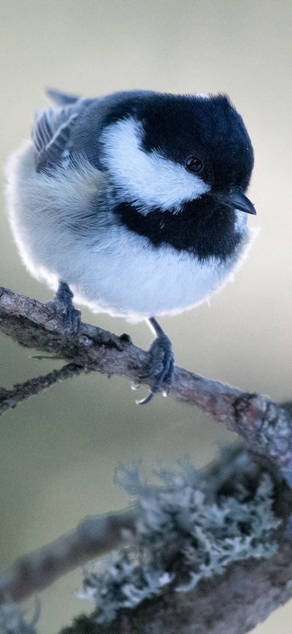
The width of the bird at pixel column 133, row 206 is 6 centimeters.
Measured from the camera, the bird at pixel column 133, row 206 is 23 centimeters away.
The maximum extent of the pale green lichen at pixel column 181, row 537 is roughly 4 centimeters.
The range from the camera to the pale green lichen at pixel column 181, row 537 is 19 centimeters.
